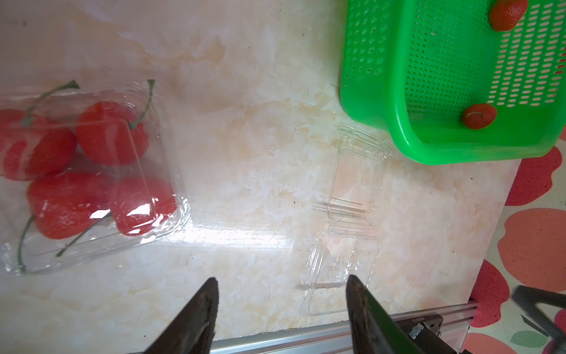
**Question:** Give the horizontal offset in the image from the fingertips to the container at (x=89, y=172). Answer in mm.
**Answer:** Close to 122 millimetres to the left.

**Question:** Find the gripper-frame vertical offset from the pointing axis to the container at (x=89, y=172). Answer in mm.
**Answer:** Move 32 millimetres up.

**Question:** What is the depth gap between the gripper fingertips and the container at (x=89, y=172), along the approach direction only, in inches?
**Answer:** About 2.0 inches, forward only.

